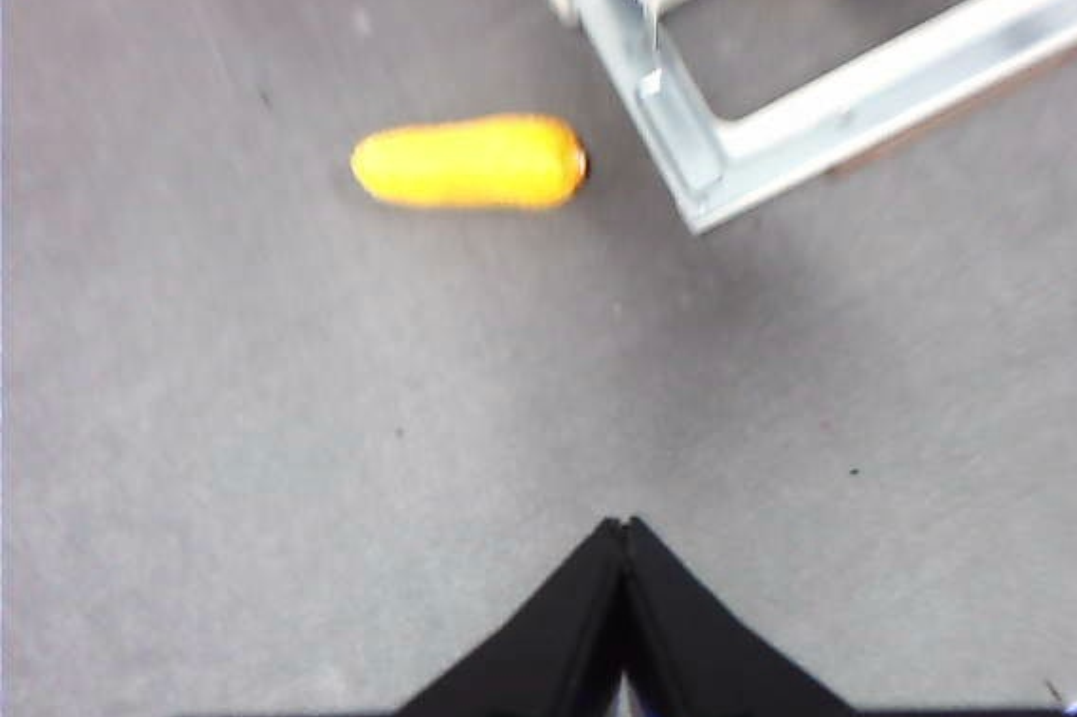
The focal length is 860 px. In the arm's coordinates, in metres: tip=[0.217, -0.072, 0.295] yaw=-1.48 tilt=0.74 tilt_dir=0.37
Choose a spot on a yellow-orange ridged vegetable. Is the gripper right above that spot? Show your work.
Yellow-orange ridged vegetable: pixel (469, 164)
Where the gripper would land: (784, 653)
Error right in the picture ≈ -0.142 m
Error up in the picture ≈ 0.245 m
Picture right, in the arm's axes = (cos(yaw), sin(yaw)) = (cos(-1.48), sin(-1.48)) = (0.091, -0.996)
Picture up, in the arm's axes = (-sin(yaw), cos(yaw)) = (0.996, 0.091)
Move = error right × picture right + error up × picture up = -0.142 × (0.091, -0.996) + 0.245 × (0.996, 0.091) = (0.231, 0.164) m
Goal = tip + move = (0.217, -0.072) + (0.231, 0.164) = (0.448, 0.092) m
Length of the move = √(0.231² + 0.164²) = 0.283 m
Lined up (within 0.02 m)? 0.283 ≥ 0.02, so no
